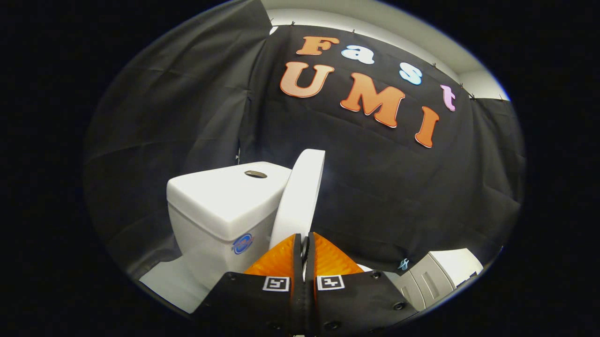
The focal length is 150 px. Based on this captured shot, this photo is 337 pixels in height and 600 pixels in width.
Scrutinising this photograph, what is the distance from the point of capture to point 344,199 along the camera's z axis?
1083 millimetres

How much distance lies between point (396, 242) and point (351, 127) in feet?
3.95

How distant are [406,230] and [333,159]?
0.95m

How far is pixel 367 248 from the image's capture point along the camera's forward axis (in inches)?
43.84

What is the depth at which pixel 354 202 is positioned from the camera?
41.90 inches

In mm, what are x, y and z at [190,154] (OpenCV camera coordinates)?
(-778, -128, 809)

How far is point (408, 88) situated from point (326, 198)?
118.7 centimetres

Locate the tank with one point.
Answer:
[220,201]

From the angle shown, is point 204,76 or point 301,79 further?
point 301,79

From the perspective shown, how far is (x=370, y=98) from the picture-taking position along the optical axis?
0.87 meters

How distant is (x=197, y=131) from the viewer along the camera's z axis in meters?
0.79

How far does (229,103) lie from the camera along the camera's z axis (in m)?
0.92

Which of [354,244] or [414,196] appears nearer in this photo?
[414,196]

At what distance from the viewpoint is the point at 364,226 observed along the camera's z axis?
3.545 ft

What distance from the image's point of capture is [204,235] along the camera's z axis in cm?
16.4

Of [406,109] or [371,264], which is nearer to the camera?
[406,109]

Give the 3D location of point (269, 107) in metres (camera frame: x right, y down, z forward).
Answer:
(-0.278, -0.589, 1.098)

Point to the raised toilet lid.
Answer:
(300,196)

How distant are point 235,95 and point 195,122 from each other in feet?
1.30
